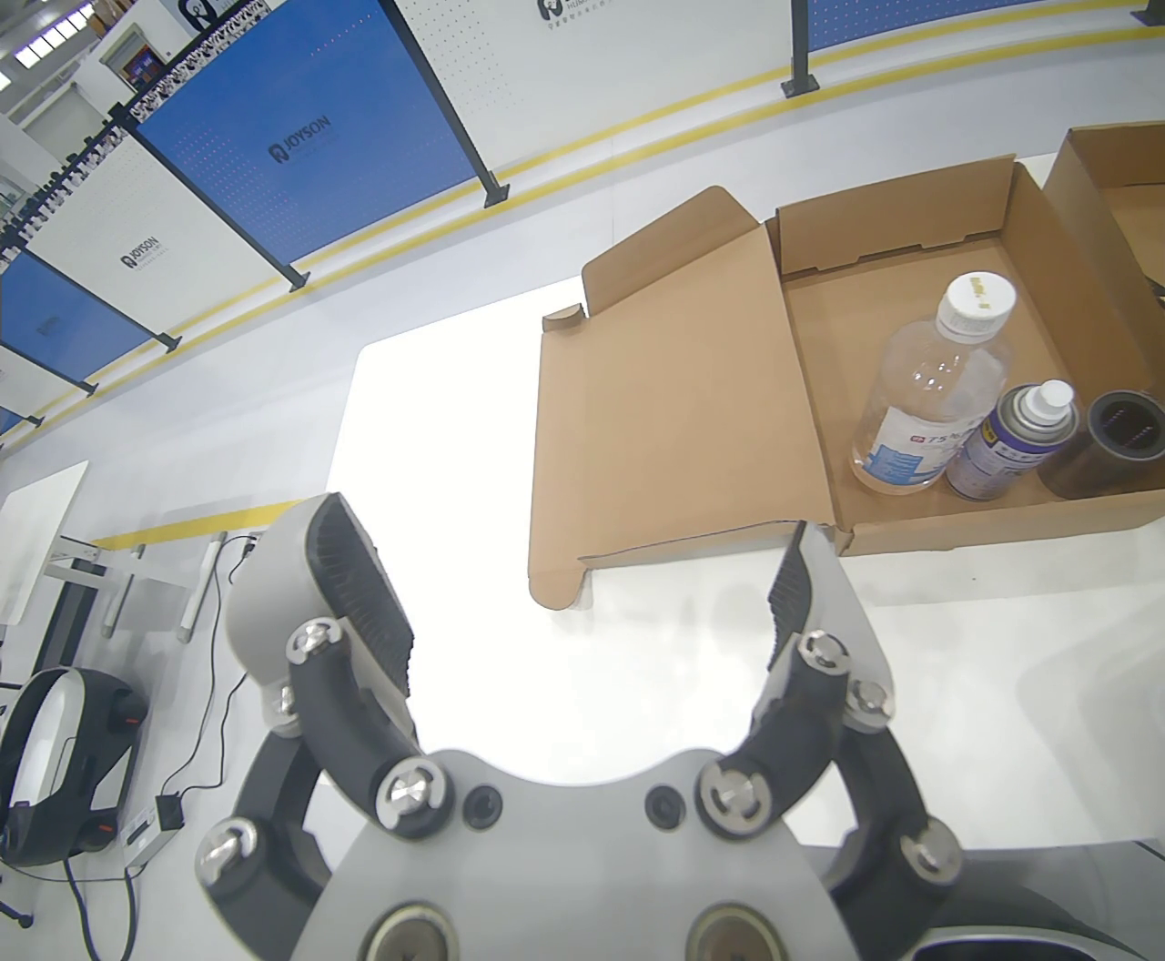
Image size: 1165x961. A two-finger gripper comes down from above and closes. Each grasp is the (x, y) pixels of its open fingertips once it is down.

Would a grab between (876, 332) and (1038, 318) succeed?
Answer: Yes

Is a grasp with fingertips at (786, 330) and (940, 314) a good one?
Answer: No

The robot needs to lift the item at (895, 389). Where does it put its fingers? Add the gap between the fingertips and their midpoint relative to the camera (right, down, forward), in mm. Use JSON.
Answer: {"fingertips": [[886, 311], [1024, 385]], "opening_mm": 77, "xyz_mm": [197, -81, 217]}

